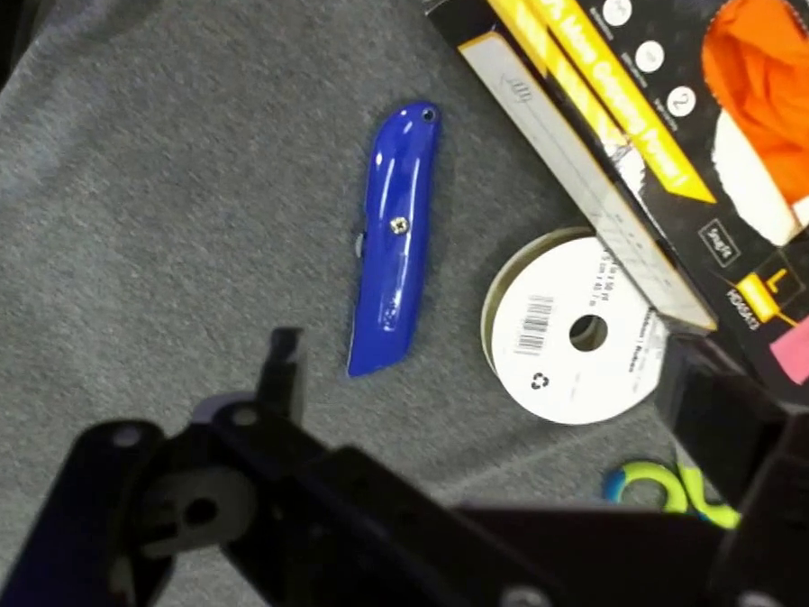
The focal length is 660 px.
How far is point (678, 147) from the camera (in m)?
0.252
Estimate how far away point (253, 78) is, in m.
0.304
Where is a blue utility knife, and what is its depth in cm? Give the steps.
Location: (395, 238)
Opposite edges: (381, 368), (408, 104)
Size in the image = √((408 - 381)² + (368 - 104)²) = 265 px
Physical size ≈ 13.3 cm
Depth = focal length · physical size / size in the image = 660 · 13.3 / 265 = 33.1 cm
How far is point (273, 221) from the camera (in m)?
0.325
